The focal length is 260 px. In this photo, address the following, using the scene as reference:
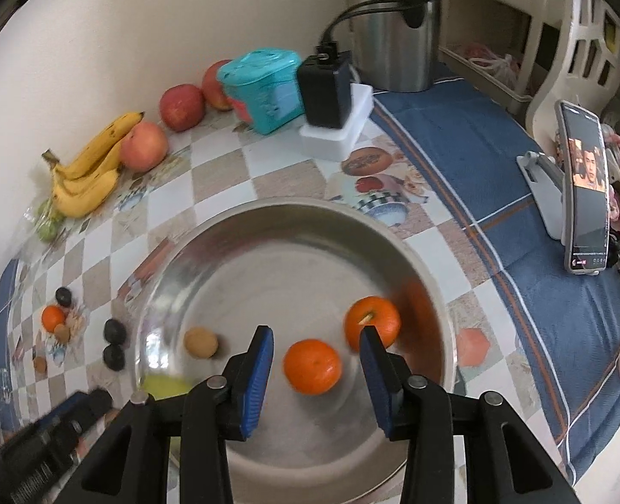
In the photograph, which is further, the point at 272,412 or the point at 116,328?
the point at 116,328

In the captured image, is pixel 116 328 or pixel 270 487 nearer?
pixel 270 487

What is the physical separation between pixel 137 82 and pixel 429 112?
0.452 metres

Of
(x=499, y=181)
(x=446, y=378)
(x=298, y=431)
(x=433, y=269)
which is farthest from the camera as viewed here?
(x=499, y=181)

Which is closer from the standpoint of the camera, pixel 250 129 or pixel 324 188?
pixel 324 188

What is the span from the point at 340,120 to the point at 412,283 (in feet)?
0.523

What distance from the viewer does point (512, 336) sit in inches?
6.03

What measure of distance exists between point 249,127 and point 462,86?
1.087 ft

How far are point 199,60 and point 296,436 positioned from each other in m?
0.510

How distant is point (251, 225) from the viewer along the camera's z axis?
20.9 cm

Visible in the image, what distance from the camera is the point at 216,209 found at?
0.251 metres

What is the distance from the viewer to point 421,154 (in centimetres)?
24.3

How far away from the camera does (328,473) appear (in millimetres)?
134

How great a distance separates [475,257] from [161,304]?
264 mm

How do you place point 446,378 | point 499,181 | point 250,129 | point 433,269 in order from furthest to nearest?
point 250,129, point 499,181, point 433,269, point 446,378

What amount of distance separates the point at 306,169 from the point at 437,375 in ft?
0.705

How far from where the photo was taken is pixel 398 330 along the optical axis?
170 mm

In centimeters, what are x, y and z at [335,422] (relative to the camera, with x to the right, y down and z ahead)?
(1.8, 11.8, 15.5)

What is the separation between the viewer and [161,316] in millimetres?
191

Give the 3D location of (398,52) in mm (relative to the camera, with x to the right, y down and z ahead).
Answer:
(115, -269, 262)

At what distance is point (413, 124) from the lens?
0.265m

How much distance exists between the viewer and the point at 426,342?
0.150 metres

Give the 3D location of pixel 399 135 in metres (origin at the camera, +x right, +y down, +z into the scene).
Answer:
(0.098, -0.129, 0.259)
